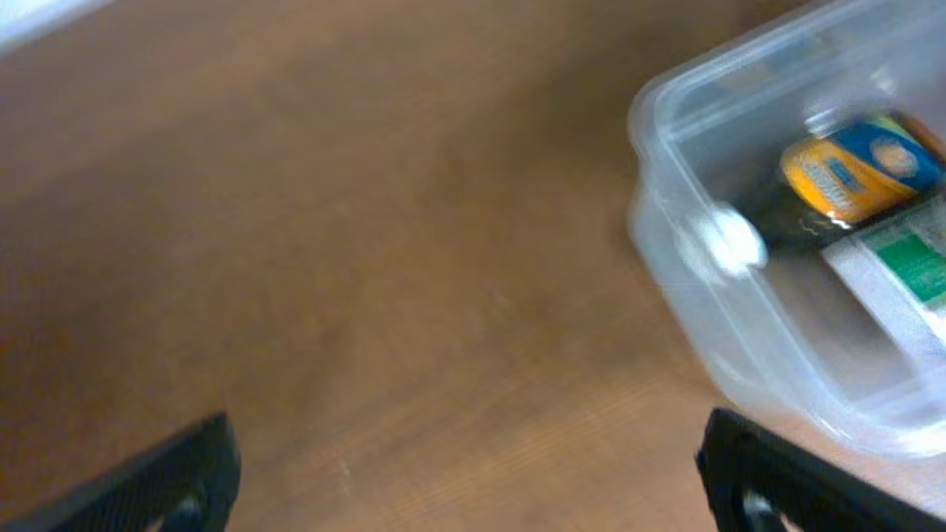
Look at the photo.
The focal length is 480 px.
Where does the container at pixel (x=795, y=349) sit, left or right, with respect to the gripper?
right

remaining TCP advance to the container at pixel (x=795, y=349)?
about 49 millimeters

